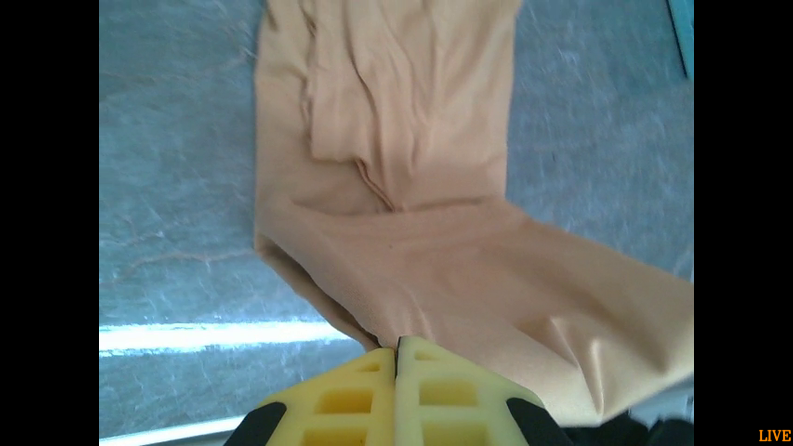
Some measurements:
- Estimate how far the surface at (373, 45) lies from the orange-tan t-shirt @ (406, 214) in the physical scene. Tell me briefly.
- ~0.126 meters
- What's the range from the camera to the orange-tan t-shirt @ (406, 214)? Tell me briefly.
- 0.278 meters, roughly.
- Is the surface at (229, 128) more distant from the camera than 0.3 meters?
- No.
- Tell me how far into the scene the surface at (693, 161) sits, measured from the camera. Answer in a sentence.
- It's roughly 0.517 meters from the lens.
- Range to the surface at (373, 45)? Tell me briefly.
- Estimated at 0.266 meters.
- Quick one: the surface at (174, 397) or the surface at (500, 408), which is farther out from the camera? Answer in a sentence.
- The surface at (174, 397) lies farther out.
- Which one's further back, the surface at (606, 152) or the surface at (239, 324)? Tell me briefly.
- Probably the surface at (606, 152).
